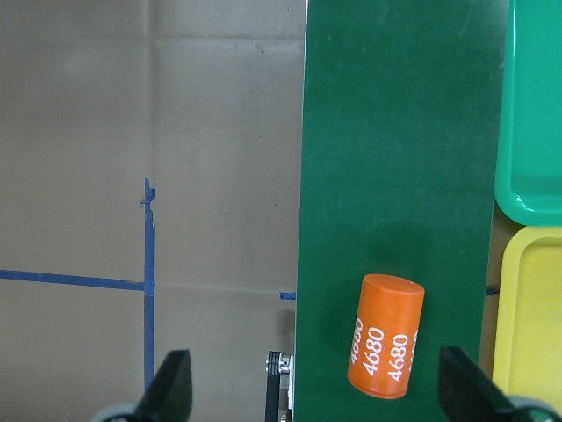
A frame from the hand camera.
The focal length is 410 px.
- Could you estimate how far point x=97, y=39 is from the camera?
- 402 mm
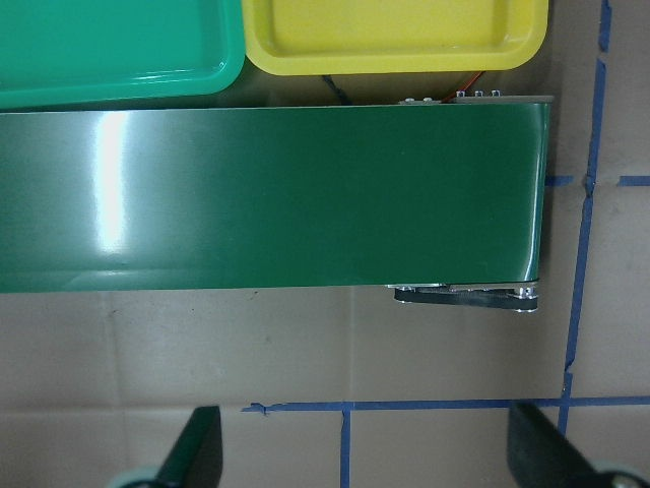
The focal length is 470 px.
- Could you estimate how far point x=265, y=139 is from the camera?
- 376 mm
